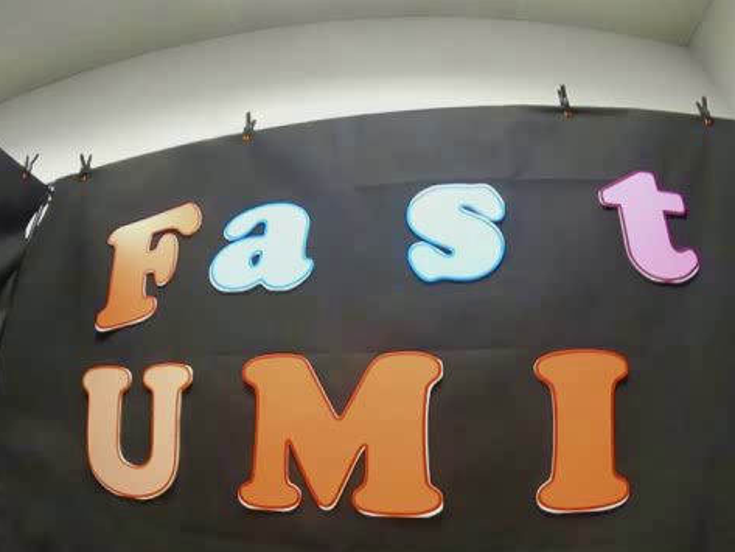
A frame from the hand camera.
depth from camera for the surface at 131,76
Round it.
The depth is 89 inches.
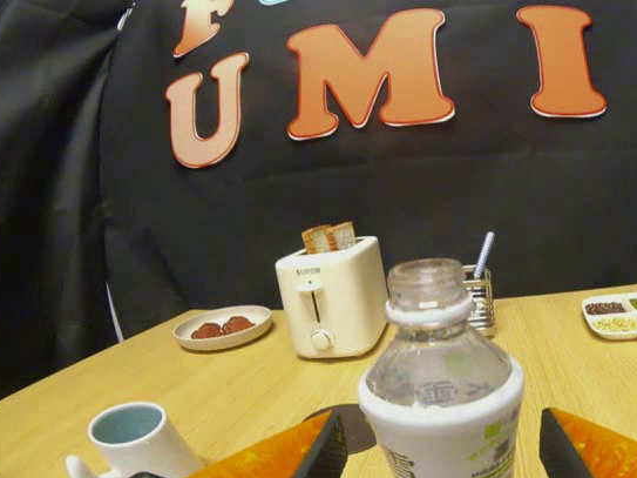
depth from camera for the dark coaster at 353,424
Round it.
The depth is 13 inches.
